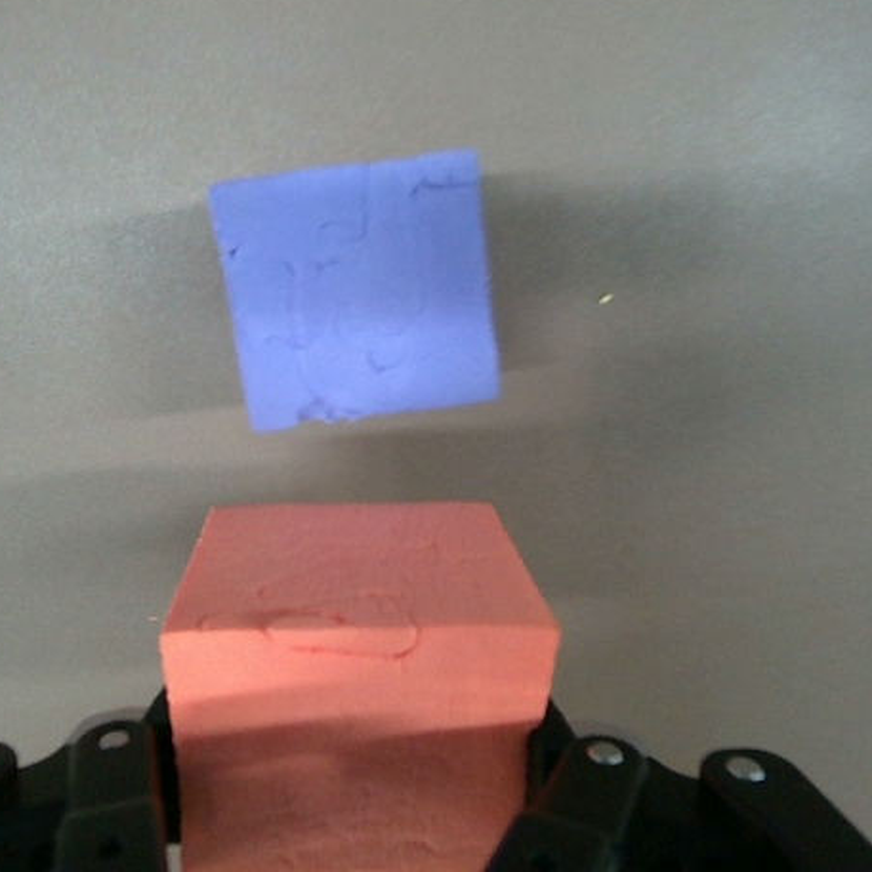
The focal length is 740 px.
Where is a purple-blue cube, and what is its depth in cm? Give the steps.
Pixel: (355, 266)
Endpoints: (231, 308), (486, 273)
Size in the image = sqrt((486 - 231)**2 + (308 - 273)**2) = 257 px
Actual size ~ 6.0 cm
Depth = focal length * actual size / size in the image = 740 * 6.0 / 257 = 17.3 cm
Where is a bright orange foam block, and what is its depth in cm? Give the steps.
Pixel: (359, 653)
Endpoints: (168, 687), (548, 687)
Size in the image = 548 - 168 = 380 px
Actual size ~ 6.1 cm
Depth = focal length * actual size / size in the image = 740 * 6.1 / 380 = 11.9 cm
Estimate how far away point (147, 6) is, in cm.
20.4
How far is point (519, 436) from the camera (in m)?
0.246
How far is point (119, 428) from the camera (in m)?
0.232
